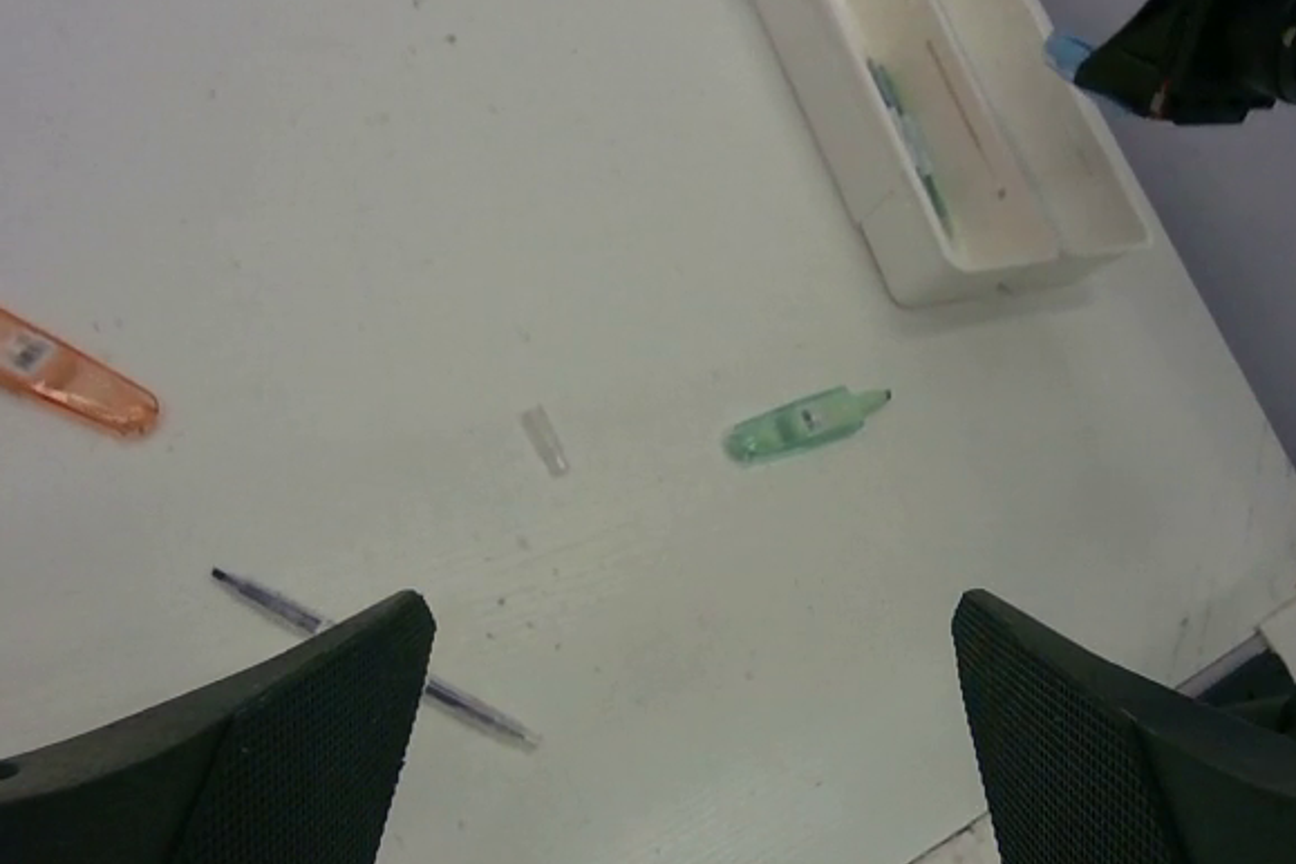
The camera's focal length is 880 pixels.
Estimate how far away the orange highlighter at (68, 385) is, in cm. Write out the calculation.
Real span ≈ 2.2 cm
Edges: (58, 406), (84, 354)
Span in pixels = √((84 − 58)² + (406 − 354)²) = 58 px
Distance = focal length × real span / span in pixels = 880 × 2.2 / 58 = 33.4 cm
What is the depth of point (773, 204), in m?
0.530
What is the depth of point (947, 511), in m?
0.507
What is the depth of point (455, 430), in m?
0.399
